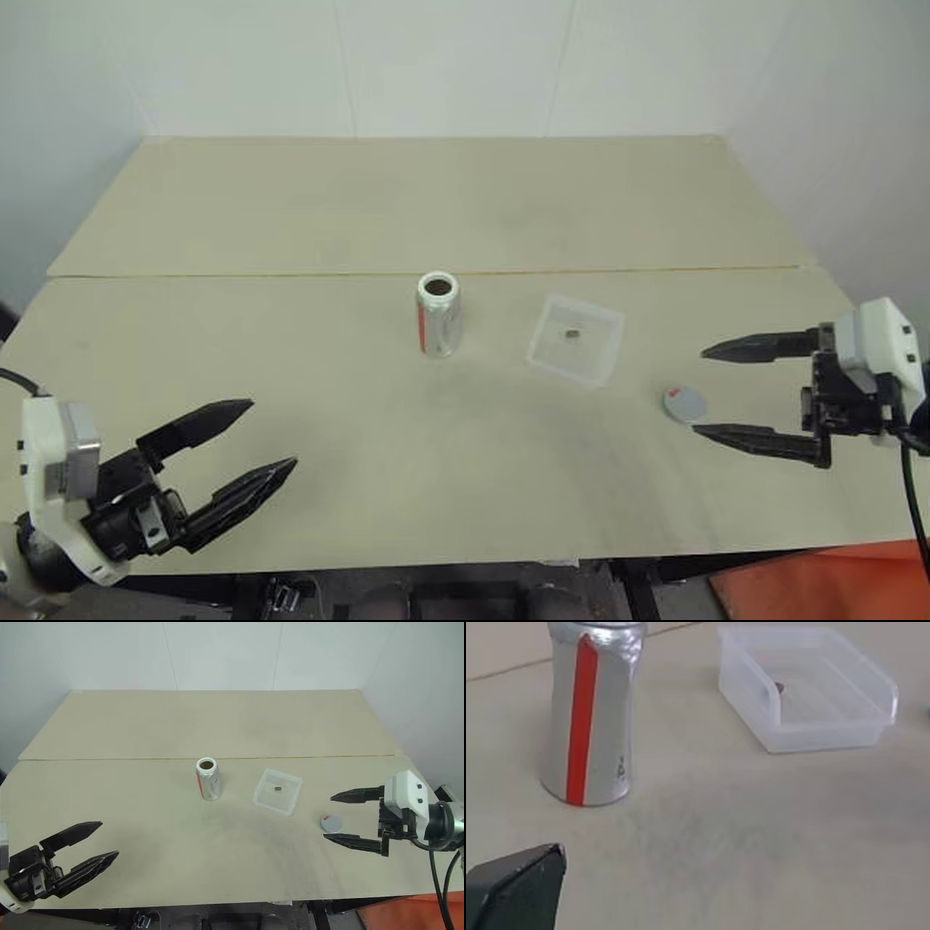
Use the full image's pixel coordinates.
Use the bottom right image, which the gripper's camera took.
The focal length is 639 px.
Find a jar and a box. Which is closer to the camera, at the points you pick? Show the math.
Jar: at (592, 690), depth ~ 30.3 cm
Box: at (808, 688), depth ~ 49.3 cm
Comparison: 30.3 < 49.3
Closer: jar
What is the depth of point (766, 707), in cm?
40.2
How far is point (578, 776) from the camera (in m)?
0.33
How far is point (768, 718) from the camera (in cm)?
40.3
